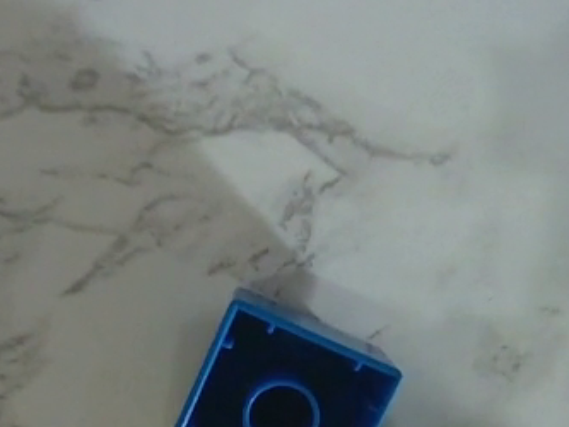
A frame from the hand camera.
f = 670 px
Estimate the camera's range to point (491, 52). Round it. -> 13 cm
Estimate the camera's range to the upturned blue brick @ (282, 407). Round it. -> 12 cm
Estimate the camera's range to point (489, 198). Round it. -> 14 cm
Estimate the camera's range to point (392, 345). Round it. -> 13 cm
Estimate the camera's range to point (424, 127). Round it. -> 13 cm
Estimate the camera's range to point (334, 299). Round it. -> 13 cm
